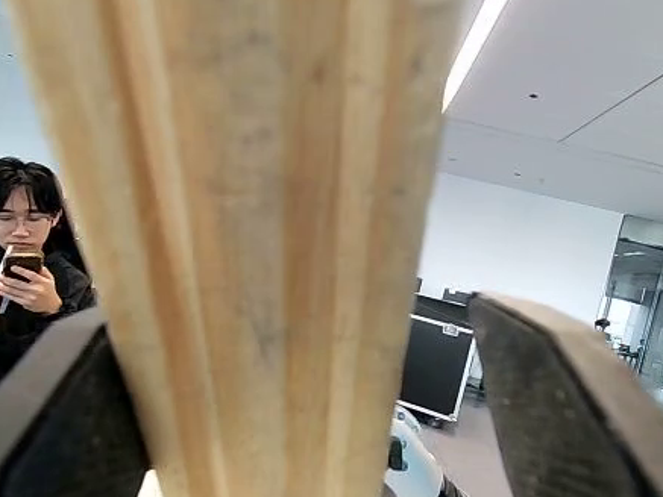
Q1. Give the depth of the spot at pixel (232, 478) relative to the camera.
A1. around 75 millimetres

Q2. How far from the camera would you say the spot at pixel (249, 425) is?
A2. around 71 millimetres

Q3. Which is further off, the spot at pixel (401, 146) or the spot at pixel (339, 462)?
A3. the spot at pixel (339, 462)

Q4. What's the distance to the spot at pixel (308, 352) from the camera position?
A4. around 66 millimetres

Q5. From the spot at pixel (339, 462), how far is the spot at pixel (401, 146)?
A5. around 55 millimetres

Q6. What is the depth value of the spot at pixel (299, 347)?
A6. around 65 millimetres

